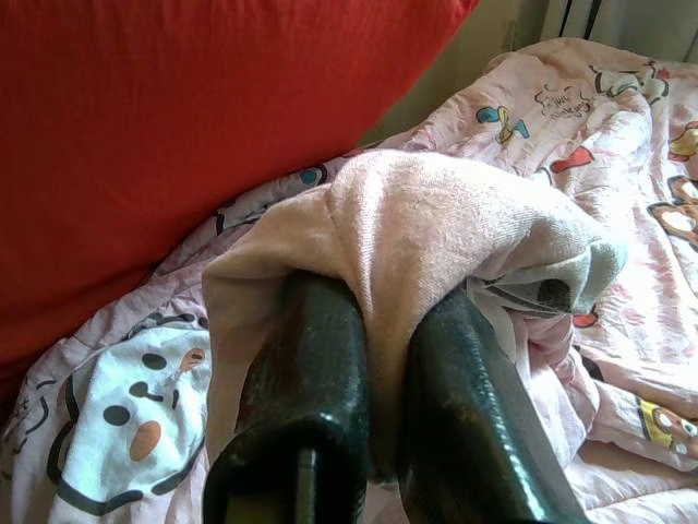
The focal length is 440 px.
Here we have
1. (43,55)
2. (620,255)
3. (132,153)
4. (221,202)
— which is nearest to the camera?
(620,255)

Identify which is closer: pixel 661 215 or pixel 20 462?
pixel 20 462

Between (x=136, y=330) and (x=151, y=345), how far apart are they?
35 mm

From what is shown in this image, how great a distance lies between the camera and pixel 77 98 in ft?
0.875

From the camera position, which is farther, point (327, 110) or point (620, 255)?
point (327, 110)

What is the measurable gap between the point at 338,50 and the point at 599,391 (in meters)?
0.381

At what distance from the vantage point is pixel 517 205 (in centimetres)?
8.2

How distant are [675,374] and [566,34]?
1083 mm

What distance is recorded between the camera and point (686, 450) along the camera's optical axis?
1.140ft

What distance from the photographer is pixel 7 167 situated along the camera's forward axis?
0.272 meters

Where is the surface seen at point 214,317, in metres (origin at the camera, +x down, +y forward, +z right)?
(0.014, 0.101, -0.031)

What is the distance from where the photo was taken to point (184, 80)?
30.8 cm

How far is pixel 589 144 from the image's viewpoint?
67.3 cm

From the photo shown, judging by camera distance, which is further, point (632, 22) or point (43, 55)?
point (632, 22)

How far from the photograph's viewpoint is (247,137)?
1.371 feet

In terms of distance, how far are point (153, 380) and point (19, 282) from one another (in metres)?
0.144

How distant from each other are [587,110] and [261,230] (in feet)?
2.974

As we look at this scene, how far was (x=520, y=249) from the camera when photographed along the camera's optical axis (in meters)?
0.085

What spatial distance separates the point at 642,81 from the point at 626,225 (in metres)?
0.498

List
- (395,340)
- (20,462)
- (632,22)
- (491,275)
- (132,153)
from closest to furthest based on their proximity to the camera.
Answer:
(395,340) < (491,275) < (132,153) < (20,462) < (632,22)

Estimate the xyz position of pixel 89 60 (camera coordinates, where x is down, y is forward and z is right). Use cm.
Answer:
(-11.6, 25.4, -15.0)

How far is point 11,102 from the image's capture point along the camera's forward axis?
0.242 metres

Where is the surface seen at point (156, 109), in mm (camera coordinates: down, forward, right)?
(-108, 313, -137)
